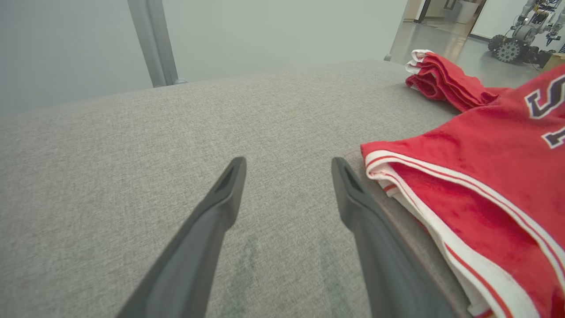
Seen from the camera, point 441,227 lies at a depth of 0.146 meters.
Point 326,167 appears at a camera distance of 0.192 meters.
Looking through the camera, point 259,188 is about 0.166 meters away.
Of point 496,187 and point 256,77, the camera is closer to point 496,187.
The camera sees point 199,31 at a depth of 0.576 meters.
